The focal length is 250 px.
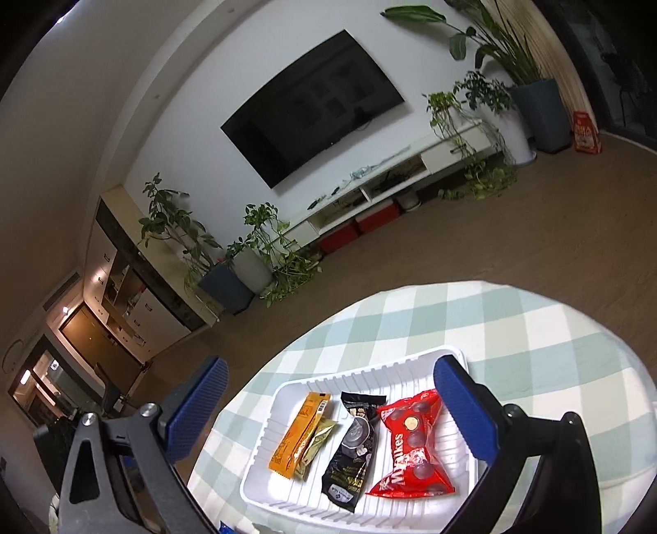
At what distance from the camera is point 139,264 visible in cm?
246.9

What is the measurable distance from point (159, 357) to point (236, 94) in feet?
13.418

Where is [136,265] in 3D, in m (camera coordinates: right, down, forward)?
(-2.457, -0.236, 2.486)

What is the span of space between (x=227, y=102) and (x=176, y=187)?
40.39 inches

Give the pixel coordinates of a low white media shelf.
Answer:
(384,177)

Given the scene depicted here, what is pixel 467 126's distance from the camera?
1183 millimetres

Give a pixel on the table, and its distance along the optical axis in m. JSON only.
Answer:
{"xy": [534, 329], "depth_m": 0.202}

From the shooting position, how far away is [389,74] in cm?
130.9

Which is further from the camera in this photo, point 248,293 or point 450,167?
point 248,293

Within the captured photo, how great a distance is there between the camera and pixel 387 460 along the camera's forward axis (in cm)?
20.6

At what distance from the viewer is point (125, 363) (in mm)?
3228

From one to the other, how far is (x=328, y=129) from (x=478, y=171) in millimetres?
1110

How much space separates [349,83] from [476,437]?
1.979m

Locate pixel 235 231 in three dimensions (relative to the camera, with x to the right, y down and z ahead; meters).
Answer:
(-0.924, -0.511, 2.278)

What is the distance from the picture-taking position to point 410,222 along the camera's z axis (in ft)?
5.480

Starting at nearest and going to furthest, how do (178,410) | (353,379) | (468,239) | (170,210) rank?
(178,410), (353,379), (468,239), (170,210)

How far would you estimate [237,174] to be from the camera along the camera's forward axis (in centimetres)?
194.4

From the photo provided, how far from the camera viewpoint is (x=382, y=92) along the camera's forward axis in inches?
54.17

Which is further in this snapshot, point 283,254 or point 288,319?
point 283,254

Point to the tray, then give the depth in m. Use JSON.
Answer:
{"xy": [370, 372], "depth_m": 0.283}
